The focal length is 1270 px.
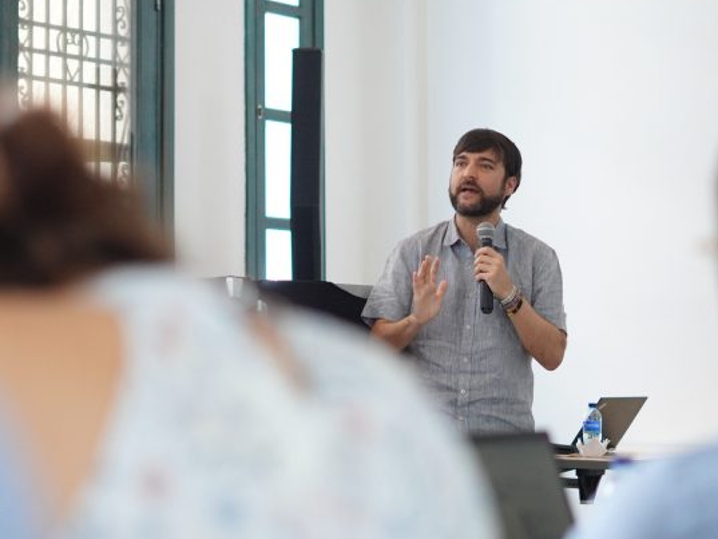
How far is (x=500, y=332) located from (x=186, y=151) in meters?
2.95

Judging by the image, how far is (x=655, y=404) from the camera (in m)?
5.81

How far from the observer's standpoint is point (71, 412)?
2.19 ft

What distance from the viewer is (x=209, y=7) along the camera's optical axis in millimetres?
6468

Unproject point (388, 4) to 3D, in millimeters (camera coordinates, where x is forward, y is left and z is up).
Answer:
(7125, -165, 1486)

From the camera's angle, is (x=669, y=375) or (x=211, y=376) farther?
(x=669, y=375)

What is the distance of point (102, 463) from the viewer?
0.68m

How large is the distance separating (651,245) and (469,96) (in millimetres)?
1485

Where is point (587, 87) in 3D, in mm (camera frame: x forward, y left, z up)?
(6319, -1142, 908)

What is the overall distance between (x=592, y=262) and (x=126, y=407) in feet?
18.4

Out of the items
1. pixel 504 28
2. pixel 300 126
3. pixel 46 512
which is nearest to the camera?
pixel 46 512

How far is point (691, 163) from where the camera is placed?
577 centimetres

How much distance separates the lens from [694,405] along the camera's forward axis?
5.66 meters

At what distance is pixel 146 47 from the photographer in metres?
6.24

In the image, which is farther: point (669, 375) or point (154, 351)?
point (669, 375)

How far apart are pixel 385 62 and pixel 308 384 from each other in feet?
21.1

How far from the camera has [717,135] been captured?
18.6 ft

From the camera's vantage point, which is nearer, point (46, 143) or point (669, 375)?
point (46, 143)

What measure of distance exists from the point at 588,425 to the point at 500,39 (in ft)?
9.54

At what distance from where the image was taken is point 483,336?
378cm

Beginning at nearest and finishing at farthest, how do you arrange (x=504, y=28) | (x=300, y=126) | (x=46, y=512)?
1. (x=46, y=512)
2. (x=300, y=126)
3. (x=504, y=28)

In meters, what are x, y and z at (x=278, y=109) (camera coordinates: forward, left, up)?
(6.72, 0.42, 0.85)

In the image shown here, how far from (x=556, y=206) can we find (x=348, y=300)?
2688mm
